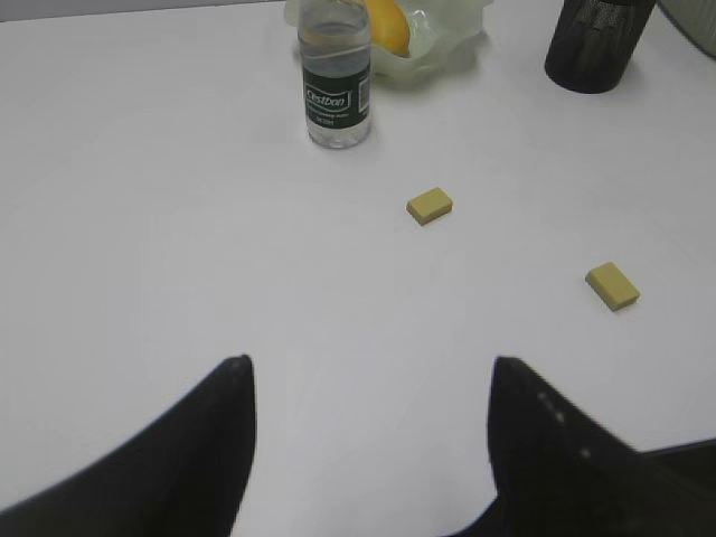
What's the distance from my viewpoint to the spot at pixel (636,134), in cm?
approximately 51.8 centimetres
What's the distance to the spot at pixel (185,310) from the camera position, in cm?
approximately 39.4 centimetres
Is the spot at pixel (686,284) nearer to the camera than the spot at pixel (294,172), or the other way round?
the spot at pixel (686,284)
How far from the camera would you say the spot at pixel (538,101) is, in cm?
approximately 54.8 centimetres
